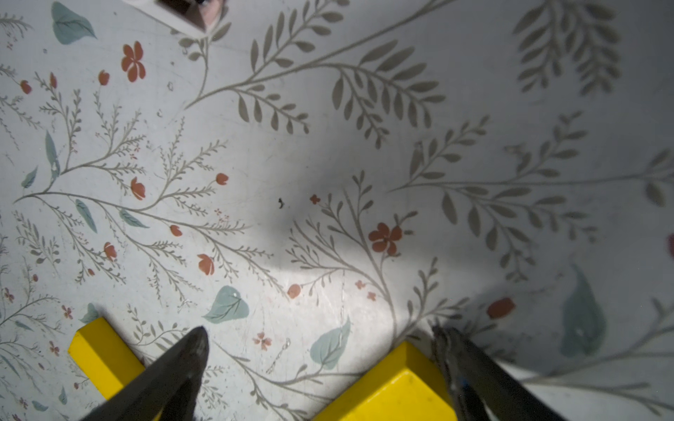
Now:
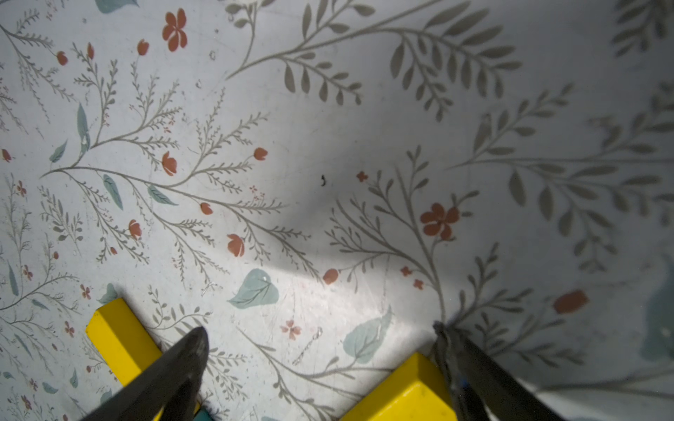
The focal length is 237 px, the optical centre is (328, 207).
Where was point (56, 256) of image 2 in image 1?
[35, 278]
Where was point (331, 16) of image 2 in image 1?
[276, 51]
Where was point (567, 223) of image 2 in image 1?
[493, 239]
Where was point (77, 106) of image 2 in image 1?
[45, 134]
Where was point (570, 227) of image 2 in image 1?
[496, 242]
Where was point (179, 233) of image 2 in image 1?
[152, 254]
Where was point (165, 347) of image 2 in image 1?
[148, 362]
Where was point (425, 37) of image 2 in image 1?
[361, 72]
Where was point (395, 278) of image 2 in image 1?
[351, 291]
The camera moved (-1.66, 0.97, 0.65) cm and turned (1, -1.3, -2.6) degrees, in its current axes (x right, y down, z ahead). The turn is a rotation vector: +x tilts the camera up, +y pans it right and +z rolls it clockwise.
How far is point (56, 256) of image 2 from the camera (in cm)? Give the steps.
In image 1: (35, 278)
Lens distortion: small
With the camera's turn undone = (35, 278) rotated by (-1, 1.3, 2.6) degrees = (44, 268)
Disparity in x = 44 - 56 = -12 px
Pixels from centre = 44 - 328 = -284 px
Depth = (focal length * move right - pixels from centre * move ahead) / disparity = (237 * (-1.66) - (-284) * 0.65) / (-12) = (-393.42 - (-184.6)) / (-12) = -208.82 / (-12) = 17.4 cm
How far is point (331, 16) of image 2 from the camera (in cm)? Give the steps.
In image 1: (276, 51)
Lens distortion: small, but non-square pixels can throw off triangulation
Depth ≈ 8.6 cm
